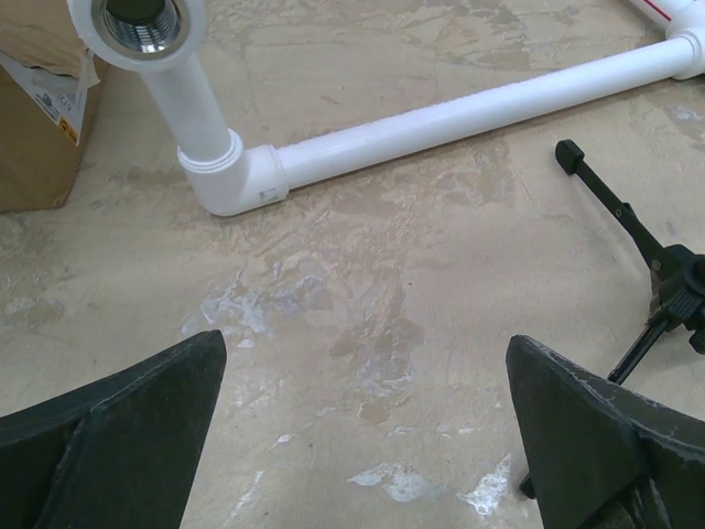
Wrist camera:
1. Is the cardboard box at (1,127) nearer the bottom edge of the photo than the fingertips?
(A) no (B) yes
(A) no
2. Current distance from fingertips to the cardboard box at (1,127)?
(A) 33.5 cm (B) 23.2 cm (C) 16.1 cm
(B) 23.2 cm
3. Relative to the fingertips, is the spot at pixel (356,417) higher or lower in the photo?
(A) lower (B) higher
(A) lower
